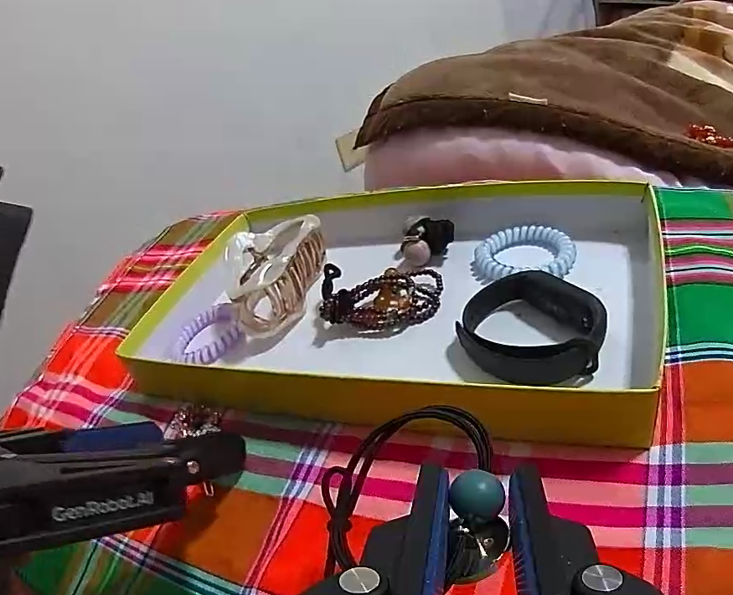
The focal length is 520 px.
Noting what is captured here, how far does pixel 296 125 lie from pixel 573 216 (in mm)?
1010

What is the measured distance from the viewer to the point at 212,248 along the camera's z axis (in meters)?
0.349

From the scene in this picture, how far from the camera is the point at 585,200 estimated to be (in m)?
0.262

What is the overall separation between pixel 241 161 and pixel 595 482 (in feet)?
3.534

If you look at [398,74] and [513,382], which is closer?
[513,382]

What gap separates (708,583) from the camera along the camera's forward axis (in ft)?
0.364

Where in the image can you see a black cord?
[394, 433]

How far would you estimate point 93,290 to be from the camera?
93.9cm

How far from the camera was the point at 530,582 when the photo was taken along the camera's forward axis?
0.236ft

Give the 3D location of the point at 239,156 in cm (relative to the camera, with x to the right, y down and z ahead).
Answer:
(-28.9, -31.1, 109.5)

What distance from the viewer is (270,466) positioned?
214 mm

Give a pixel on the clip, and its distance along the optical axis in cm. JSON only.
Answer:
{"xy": [194, 417], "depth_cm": 25.0}

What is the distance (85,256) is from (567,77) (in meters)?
0.886

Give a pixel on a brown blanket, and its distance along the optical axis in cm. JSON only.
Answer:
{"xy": [645, 65], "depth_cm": 50.8}

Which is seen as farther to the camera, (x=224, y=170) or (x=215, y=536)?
(x=224, y=170)

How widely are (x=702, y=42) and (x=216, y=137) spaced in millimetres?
928

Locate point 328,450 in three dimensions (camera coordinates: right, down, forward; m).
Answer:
(-0.017, 0.064, 0.211)

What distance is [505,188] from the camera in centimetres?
28.3

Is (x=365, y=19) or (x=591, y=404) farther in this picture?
(x=365, y=19)

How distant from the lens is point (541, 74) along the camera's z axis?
1.623ft
